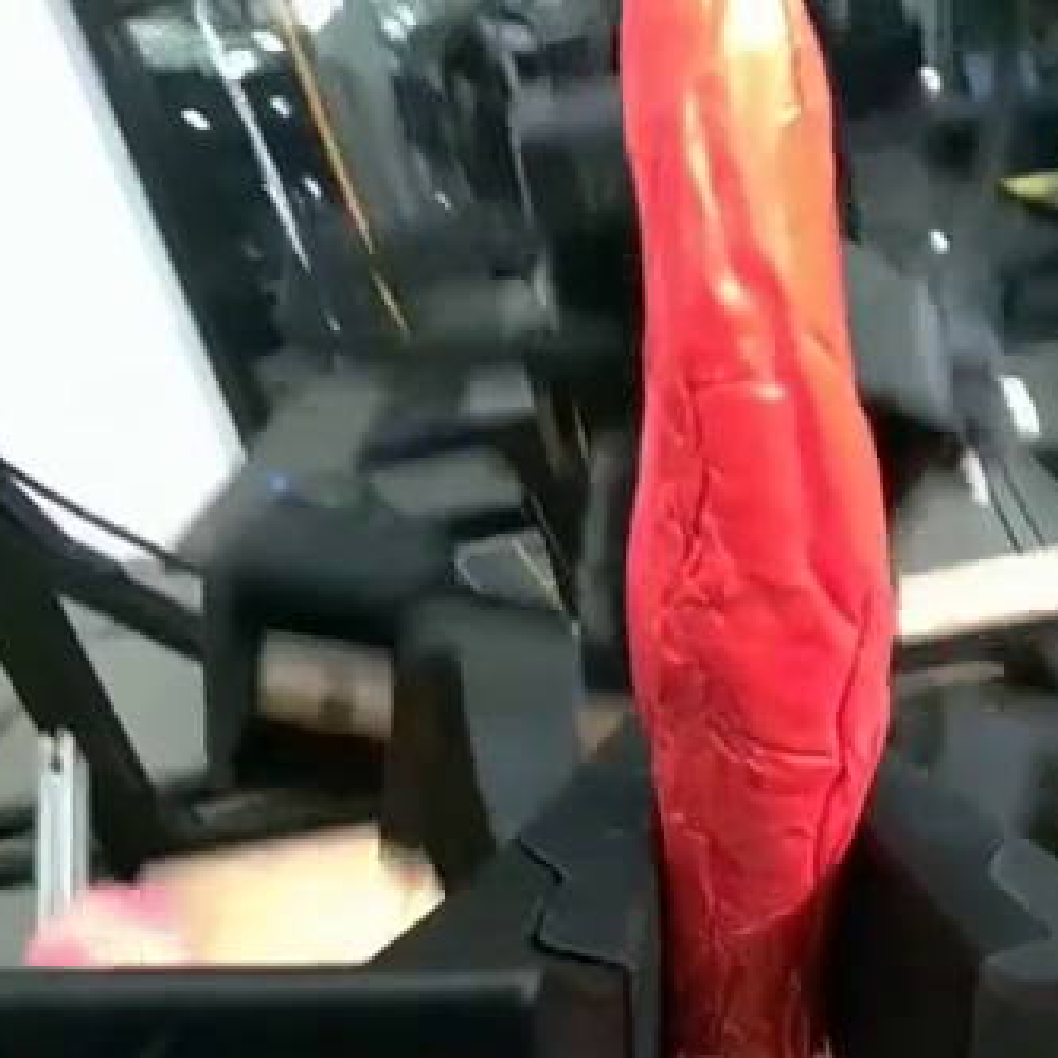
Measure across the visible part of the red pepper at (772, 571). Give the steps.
Actual size ≈ 2.0 cm
Opposite edges: (626, 573), (890, 570)
Size in the image = √((890 − 626)² + (573 − 570)²) = 264 px
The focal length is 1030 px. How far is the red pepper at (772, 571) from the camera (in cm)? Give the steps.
Distance from the camera = focal length × actual size / size in the image = 1030 × 2.0 / 264 = 7.8 cm
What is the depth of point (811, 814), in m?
0.077
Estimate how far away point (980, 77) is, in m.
3.234
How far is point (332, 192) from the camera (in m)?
3.326
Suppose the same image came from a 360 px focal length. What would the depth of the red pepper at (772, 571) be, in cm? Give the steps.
Distance from the camera = focal length × actual size / size in the image = 360 × 2.0 / 264 = 2.7 cm
